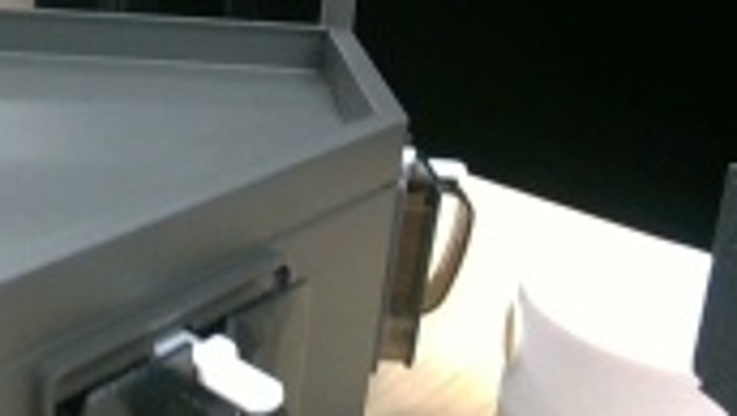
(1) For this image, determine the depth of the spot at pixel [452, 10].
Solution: 48.0 inches
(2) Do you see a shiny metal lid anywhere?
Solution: No
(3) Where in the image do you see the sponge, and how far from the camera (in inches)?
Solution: Not in the image
